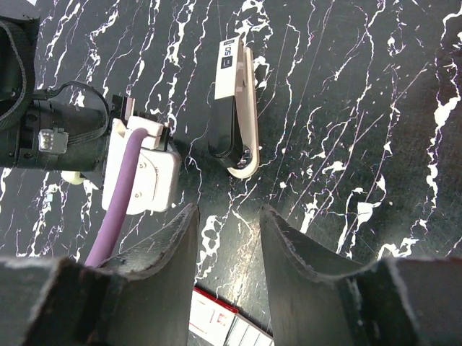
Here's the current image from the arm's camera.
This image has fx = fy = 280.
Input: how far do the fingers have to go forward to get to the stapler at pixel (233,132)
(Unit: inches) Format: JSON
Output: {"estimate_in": 4.6}
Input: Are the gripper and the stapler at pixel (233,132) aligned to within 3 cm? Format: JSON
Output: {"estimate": false}
